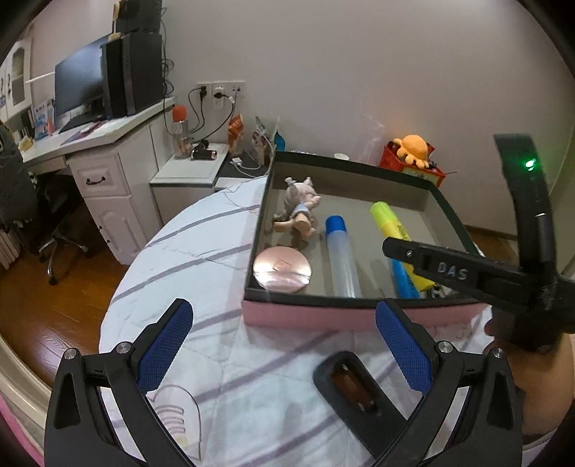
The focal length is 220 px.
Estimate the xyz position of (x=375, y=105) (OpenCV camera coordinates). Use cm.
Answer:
(47.0, -65.7, 90.1)

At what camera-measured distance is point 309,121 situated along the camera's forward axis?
99.1 cm

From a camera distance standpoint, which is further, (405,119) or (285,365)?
(405,119)

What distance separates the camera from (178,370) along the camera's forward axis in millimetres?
143

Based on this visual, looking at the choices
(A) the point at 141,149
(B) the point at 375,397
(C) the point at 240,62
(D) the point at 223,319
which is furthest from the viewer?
(C) the point at 240,62

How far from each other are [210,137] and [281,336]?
1120mm

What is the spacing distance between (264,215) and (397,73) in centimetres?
111.2

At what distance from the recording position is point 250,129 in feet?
3.355

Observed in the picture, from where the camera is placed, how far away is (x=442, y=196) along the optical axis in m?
0.285

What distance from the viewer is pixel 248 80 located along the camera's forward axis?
84.7 centimetres

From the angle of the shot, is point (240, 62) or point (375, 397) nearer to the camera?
point (375, 397)

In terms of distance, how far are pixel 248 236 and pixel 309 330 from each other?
5.07 inches

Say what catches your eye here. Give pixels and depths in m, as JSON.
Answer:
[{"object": "pink-sided tray", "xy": [323, 316], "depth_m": 0.166}, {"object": "round pink compact", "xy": [282, 269], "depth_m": 0.168}, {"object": "blue cap", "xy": [336, 225], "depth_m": 0.248}, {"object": "black remote control", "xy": [355, 391], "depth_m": 0.139}, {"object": "yellow highlighter", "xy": [389, 224], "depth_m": 0.192}]

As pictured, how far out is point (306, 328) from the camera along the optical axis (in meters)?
0.183

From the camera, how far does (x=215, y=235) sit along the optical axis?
0.835ft

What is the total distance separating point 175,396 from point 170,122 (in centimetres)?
110.0

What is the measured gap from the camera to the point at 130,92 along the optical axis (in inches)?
22.22

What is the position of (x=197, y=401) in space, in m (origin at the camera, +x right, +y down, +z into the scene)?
(-0.066, 0.128, 0.127)
